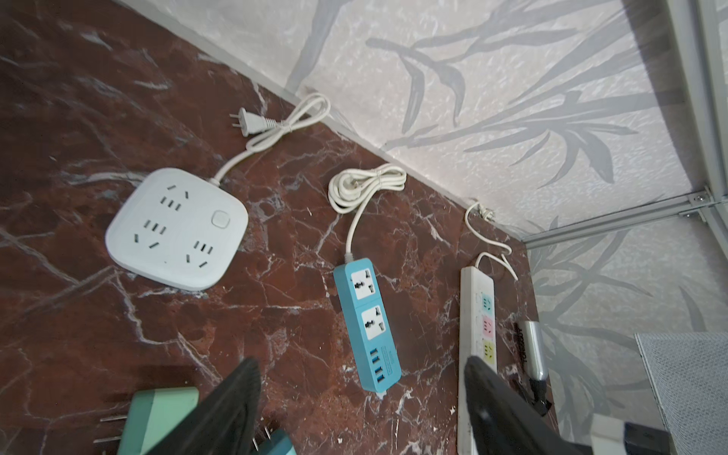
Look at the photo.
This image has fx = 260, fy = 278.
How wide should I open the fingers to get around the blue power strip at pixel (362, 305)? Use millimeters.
56 millimeters
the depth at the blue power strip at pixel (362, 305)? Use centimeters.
34.5 centimeters
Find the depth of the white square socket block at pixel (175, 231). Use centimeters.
24.2 centimeters
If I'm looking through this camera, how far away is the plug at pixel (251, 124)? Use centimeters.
33.7 centimeters
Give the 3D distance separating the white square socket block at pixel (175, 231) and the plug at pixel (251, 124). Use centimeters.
16.4 centimeters
